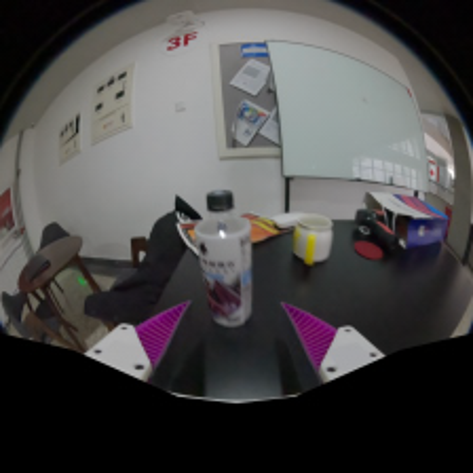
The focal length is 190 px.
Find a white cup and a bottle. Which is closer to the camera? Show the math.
White cup: at (313, 233), depth: about 35.6 cm
Bottle: at (224, 239), depth: about 19.0 cm
Depths: 19.0 < 35.6
Closer to the camera: bottle
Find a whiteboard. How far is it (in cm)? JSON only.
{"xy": [341, 117], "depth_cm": 68.0}
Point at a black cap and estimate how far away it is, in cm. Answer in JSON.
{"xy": [218, 201], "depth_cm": 18.6}
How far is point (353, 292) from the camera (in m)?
0.28
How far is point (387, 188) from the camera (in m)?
1.14
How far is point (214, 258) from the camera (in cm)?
20.1
